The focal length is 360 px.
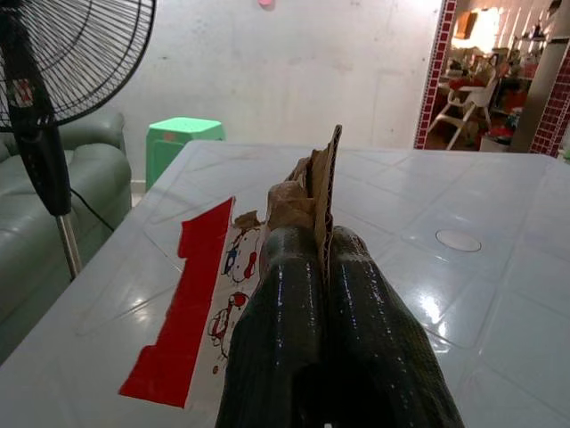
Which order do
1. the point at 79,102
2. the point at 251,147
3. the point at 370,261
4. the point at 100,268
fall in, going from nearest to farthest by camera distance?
the point at 370,261, the point at 100,268, the point at 79,102, the point at 251,147

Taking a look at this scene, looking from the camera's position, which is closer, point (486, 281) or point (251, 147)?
point (486, 281)

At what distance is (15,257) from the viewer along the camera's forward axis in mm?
930

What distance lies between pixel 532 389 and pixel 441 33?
2049mm

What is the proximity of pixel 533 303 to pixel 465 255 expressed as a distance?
7.8cm

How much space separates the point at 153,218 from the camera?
1.375ft

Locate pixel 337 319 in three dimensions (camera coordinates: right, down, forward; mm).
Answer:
(9, 19, 65)

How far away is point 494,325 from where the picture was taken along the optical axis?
0.275 metres

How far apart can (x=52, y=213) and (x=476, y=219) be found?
669 mm

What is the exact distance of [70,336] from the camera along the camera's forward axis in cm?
25.3

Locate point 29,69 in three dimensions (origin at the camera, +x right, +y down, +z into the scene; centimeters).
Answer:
(-36.7, -20.7, 51.5)

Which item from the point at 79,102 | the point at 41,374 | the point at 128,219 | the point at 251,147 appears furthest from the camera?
the point at 251,147

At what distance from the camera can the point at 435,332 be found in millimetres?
266

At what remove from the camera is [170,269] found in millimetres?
329

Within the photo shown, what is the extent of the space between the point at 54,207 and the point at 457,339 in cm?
63.9

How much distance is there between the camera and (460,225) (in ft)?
1.423

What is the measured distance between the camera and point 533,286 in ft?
1.058

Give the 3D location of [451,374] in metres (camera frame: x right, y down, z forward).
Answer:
(0.105, 0.102, 0.230)

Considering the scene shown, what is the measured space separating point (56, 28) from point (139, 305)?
0.440 metres

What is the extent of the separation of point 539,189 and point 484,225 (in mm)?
212

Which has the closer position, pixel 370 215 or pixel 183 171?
pixel 370 215

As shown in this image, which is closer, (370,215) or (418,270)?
(418,270)

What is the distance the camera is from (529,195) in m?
0.540
